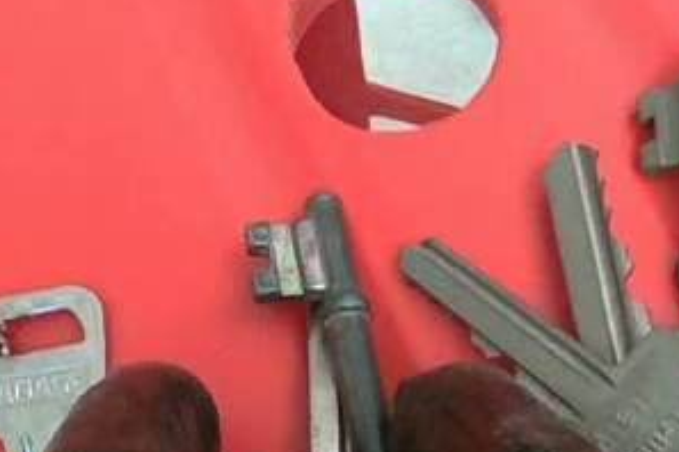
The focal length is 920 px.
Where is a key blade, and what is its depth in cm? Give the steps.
Position in the image: (547, 354)
Endpoints: (403, 253), (604, 401)
Apparent size = sqrt((604 - 403)**2 + (401 - 253)**2) = 250 px
True size ~ 3.1 cm
Depth = focal length * true size / apparent size = 920 * 3.1 / 250 = 11.4 cm
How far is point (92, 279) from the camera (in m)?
0.13
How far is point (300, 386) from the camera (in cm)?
12.0
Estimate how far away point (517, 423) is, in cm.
8.9
